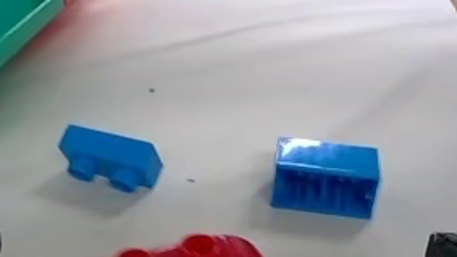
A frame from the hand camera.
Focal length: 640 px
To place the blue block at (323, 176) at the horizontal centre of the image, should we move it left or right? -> left
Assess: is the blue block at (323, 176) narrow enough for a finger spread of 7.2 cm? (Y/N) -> Y
